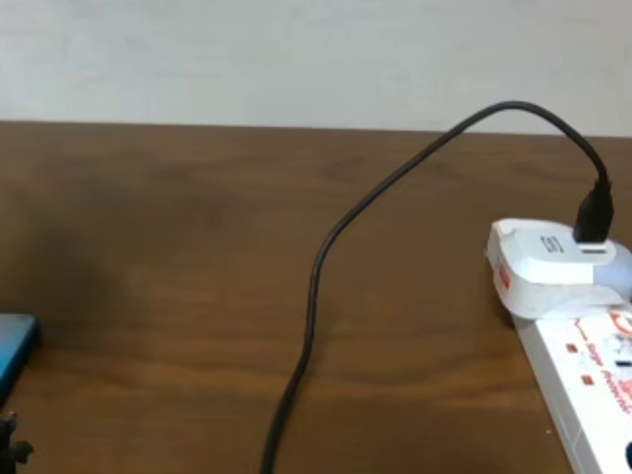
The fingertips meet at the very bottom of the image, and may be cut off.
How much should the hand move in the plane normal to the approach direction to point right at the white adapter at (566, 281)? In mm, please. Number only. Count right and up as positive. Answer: [133, -89]
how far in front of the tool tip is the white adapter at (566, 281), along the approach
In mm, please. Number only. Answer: 215
